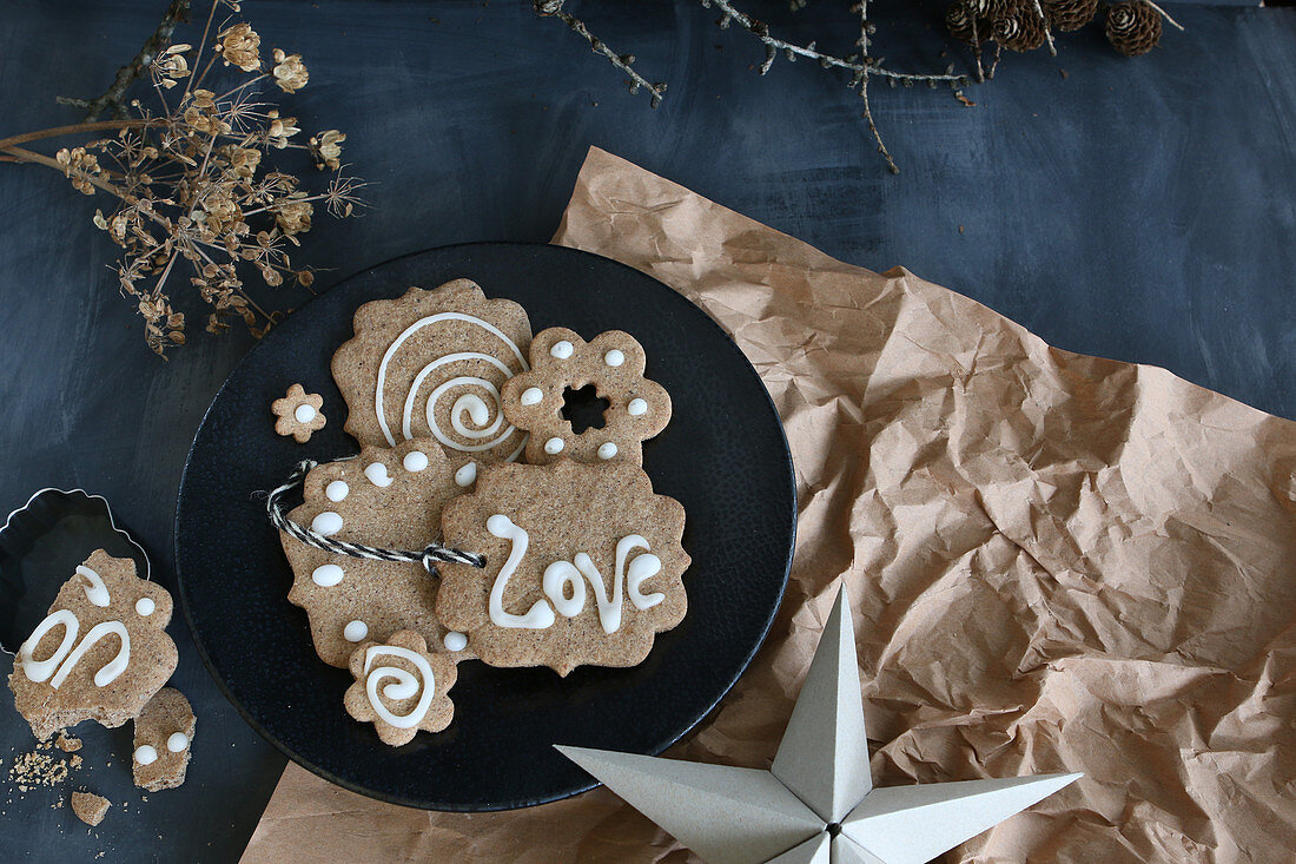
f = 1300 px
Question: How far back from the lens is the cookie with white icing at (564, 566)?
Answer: 43.5 cm

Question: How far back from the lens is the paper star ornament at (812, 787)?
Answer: 40.5 cm

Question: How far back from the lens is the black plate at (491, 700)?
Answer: 43.5 cm

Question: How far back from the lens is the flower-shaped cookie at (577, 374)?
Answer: 46.2 cm

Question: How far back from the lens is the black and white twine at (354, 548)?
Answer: 43.3 cm

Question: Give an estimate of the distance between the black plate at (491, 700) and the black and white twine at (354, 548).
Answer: 6.9 cm

